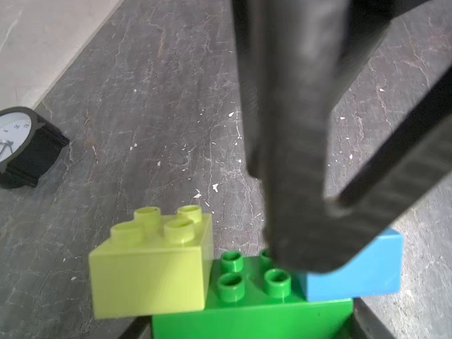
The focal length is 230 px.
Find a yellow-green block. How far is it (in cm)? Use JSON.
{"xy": [150, 266], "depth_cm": 6.4}
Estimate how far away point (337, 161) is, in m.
0.29
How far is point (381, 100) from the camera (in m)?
0.33
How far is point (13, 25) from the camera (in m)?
0.37
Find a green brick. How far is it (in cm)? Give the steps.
Location: (261, 328)
Opposite edges: (152, 321), (350, 299)
Apparent size = √((350 − 152)² + (321 − 299)²) = 199 px
True size ≈ 6.2 cm
Distance = focal length × true size / apparent size = 230 × 6.2 / 199 = 7.2 cm
